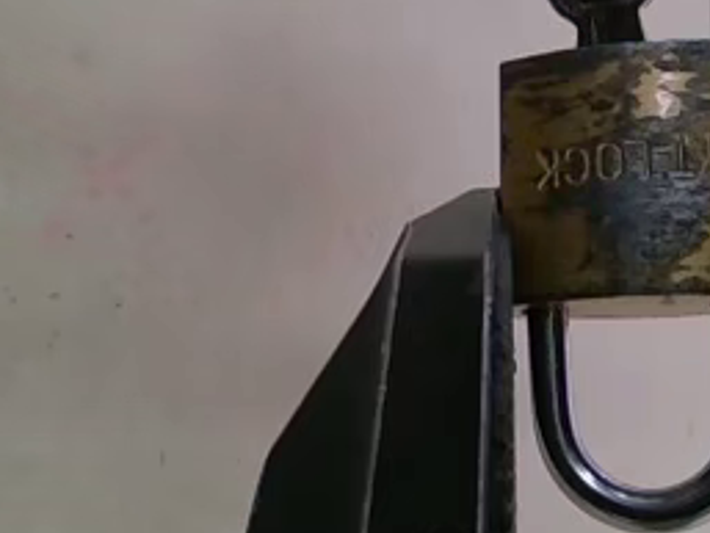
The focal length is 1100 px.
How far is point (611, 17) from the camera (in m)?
0.105
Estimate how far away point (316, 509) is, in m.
0.063
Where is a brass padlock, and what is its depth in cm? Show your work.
Location: (634, 142)
Opposite edges: (635, 42), (635, 526)
Size in the image = 526 - 42 = 484 px
True size: about 4.3 cm
Distance = focal length * true size / size in the image = 1100 * 4.3 / 484 = 9.8 cm
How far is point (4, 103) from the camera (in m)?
0.158
